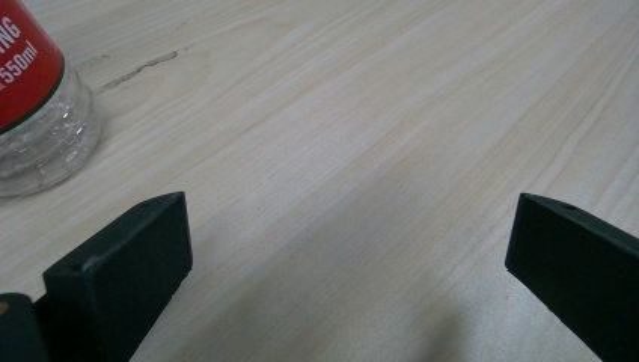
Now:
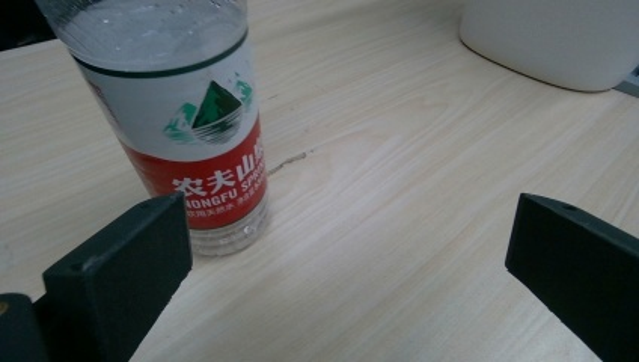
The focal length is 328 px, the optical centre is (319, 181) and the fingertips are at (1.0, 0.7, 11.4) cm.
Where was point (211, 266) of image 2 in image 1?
[7, 210]
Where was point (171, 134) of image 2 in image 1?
out of view
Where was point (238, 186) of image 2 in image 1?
out of view
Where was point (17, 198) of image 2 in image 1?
out of view
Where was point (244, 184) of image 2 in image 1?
out of view
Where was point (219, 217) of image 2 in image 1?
out of view
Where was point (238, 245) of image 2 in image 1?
[50, 179]
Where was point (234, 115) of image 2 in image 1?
out of view
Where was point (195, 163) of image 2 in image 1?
out of view
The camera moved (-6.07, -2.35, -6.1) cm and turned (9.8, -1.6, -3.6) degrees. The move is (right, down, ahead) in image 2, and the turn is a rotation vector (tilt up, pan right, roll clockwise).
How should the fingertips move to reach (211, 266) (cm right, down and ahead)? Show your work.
Match in image 1: (7, 210)
Lens distortion: small
With the camera's turn undone = (7, 210) rotated by (-9.8, 1.6, 3.6) degrees = (14, 247)
Parallax in x = 14 - 211 = -197 px
Pixels from centre = 14 - 319 = -305 px
Depth = (focal length * move right - pixels from centre * move ahead) / parallax = (328 * (-6.07) - (-305) * (-6.1)) / (-197) = (-1990.96 - 1860.5) / (-197) = -3851.46 / (-197) = 19.6 cm
Right of the camera = (x - centre x) * depth / focal length = (211 - 319) * 19.6 / 328 = -6.5 cm
Down from the camera = (y - centre y) * depth / focal length = (266 - 181) * 19.6 / 328 = 5.1 cm
Offset = (right, down, depth) - fingertips = (-6.5, 5.1, 19.6) - (1.0, 0.7, 11.4) = (-7.5, 4.4, 8.2) cm
Is that point where the fingertips would close? no
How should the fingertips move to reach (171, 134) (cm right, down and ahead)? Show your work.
Match in image 1: out of view, so can't triangulate
Depth by eye: about 11.9 cm
Right of the camera = (x - centre x) * depth / focal length = (171 - 319) * 11.9 / 328 = -5.4 cm
Down from the camera = (y - centre y) * depth / focal length = (134 - 181) * 11.9 / 328 = -1.7 cm
Offset = (right, down, depth) - fingertips = (-5.4, -1.7, 11.9) - (1.0, 0.7, 11.4) = (-6.4, -2.4, 0.5) cm
Is that point where the fingertips would close? no
